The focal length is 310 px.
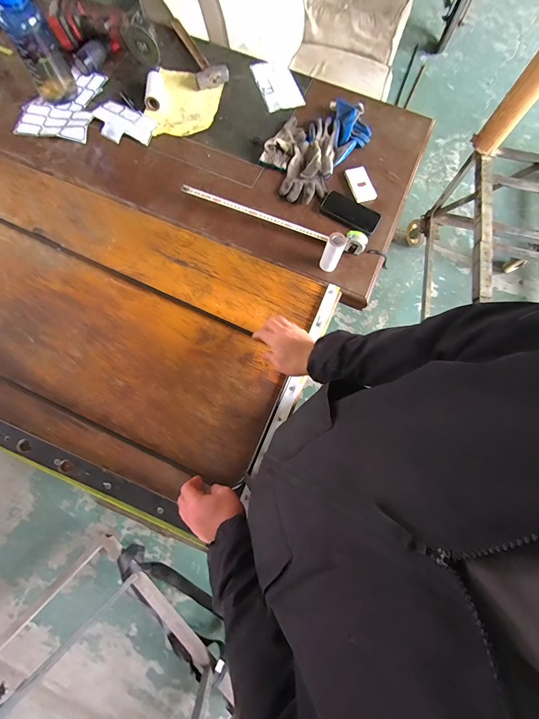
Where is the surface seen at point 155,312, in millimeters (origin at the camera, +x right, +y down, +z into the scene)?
(-276, -112, 742)

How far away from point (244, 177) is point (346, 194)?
0.945ft

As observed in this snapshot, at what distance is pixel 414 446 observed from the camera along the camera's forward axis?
0.239 metres

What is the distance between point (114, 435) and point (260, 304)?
0.441 metres

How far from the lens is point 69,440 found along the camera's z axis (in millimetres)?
656

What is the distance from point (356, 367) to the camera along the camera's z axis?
1.615 feet

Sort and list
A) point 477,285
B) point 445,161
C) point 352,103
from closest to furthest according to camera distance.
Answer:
1. point 352,103
2. point 477,285
3. point 445,161

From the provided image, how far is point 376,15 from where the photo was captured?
1.460 m

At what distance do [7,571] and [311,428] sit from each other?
1567 millimetres

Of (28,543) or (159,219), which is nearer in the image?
(159,219)

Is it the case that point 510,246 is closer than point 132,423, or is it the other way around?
point 132,423

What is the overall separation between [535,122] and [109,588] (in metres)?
3.338

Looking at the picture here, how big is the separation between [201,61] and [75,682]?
217.9cm

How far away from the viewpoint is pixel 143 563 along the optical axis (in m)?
1.222

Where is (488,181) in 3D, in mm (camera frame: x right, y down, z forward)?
(806, -653, 1128)

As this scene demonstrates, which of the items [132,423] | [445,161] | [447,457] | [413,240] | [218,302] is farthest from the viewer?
[445,161]

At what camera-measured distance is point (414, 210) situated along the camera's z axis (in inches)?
69.04

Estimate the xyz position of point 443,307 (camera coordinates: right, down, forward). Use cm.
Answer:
(90.7, -27.2, 159.7)

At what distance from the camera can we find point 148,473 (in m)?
0.635

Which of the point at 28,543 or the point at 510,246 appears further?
the point at 28,543

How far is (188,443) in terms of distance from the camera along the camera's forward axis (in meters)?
0.665

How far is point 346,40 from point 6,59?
1.475m

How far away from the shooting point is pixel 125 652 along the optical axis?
1184 mm
